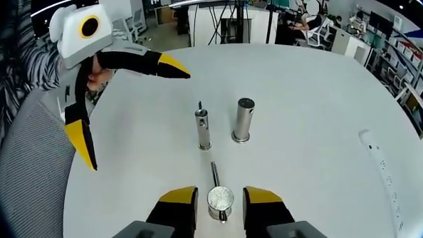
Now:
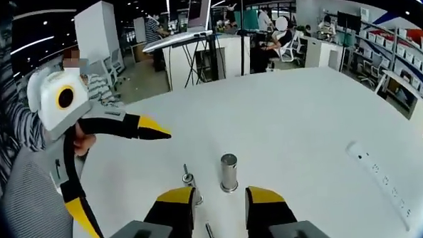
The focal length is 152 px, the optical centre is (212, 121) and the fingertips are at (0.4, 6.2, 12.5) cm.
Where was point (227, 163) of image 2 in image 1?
[244, 106]
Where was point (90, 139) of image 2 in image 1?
[106, 74]
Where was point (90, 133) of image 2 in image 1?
[106, 68]
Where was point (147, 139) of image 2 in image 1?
[165, 77]
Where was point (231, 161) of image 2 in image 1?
[249, 105]
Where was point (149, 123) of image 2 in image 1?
[170, 61]
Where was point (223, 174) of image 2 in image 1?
[237, 123]
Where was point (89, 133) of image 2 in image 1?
[106, 68]
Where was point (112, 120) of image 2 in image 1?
[133, 54]
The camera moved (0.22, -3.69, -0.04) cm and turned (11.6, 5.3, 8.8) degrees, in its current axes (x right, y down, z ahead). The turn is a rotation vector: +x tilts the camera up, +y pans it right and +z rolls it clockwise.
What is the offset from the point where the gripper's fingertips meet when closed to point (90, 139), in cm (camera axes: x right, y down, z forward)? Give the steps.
Match in image 1: (106, 74)
Lens distortion: too large to triangulate
Estimated depth ≈ 17.0 cm
Right of the camera ≈ -18.1 cm
Down from the camera ≈ 2.6 cm
Offset = (right, down, depth) − fingertips = (-18.1, 2.6, 17.0) − (0.4, 6.2, 12.5) = (-18.5, -3.6, 4.5) cm
Between the fingers? no
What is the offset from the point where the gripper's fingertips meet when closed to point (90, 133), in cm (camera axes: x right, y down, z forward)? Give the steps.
Match in image 1: (106, 68)
Lens distortion: too large to triangulate
Estimated depth ≈ 16.1 cm
Right of the camera ≈ -17.2 cm
Down from the camera ≈ 1.7 cm
Offset = (right, down, depth) − fingertips = (-17.2, 1.7, 16.1) − (0.4, 6.2, 12.5) = (-17.6, -4.5, 3.6) cm
Between the fingers? no
